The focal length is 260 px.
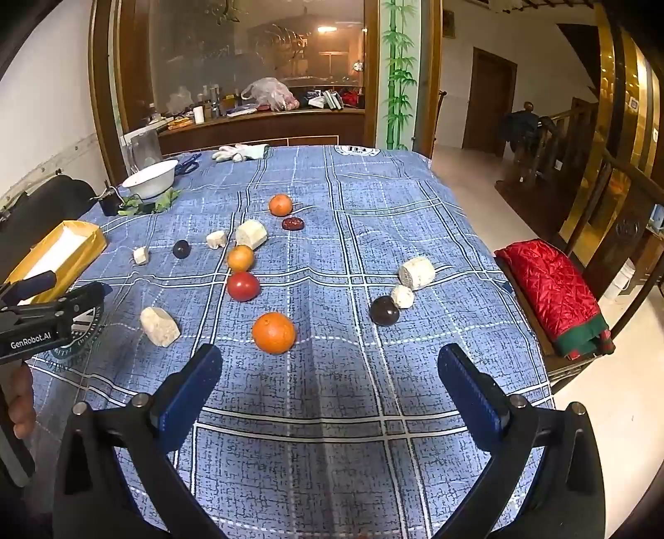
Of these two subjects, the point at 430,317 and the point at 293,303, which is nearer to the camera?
the point at 430,317

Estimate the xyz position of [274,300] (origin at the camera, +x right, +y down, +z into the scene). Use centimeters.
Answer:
(-5.5, 2.7, 25.2)

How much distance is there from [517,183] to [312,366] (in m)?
3.325

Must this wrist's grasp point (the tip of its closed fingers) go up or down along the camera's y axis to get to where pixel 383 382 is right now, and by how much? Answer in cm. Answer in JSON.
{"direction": "down", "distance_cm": 4.8}

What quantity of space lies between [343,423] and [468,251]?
0.251 m

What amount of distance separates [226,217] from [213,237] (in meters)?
0.054

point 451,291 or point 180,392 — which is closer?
point 180,392

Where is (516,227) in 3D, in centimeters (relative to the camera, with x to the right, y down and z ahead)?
(172.8, -42.3, 186.8)

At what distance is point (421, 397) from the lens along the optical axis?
0.170 metres

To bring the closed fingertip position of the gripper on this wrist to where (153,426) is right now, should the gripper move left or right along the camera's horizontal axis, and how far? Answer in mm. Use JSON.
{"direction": "left", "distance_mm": 52}

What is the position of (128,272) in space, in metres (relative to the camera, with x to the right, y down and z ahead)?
(-0.286, -0.002, 0.283)

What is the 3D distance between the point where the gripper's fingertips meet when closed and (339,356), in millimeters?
75

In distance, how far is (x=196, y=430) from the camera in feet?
0.482

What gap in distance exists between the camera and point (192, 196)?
44.3 cm

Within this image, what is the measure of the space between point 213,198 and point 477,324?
1.442 ft

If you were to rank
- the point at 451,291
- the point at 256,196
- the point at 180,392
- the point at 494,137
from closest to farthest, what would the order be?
1. the point at 180,392
2. the point at 451,291
3. the point at 256,196
4. the point at 494,137

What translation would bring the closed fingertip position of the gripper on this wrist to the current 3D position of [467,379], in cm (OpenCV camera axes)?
(4.7, 0.0, -5.6)

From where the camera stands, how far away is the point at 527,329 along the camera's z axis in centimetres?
19.1

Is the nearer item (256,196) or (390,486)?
(390,486)

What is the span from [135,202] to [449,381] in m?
0.598

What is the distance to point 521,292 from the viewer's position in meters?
0.598

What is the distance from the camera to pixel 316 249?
0.315 meters

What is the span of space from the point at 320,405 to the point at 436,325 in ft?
0.405

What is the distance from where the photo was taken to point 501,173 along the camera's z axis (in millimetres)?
2984

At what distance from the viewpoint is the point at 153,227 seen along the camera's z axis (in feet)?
1.113

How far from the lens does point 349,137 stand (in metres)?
0.931

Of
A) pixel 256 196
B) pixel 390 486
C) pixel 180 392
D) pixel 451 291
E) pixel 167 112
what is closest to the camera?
pixel 180 392
